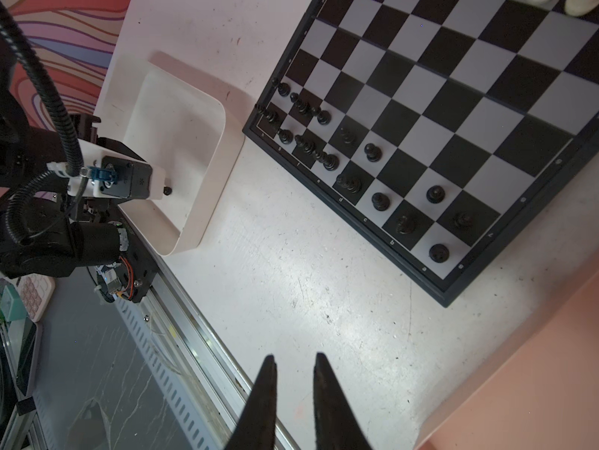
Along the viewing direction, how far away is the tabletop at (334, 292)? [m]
approx. 0.244 metres
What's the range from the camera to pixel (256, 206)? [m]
approx. 0.293 metres
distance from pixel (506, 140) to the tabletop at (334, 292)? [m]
approx. 0.171 metres
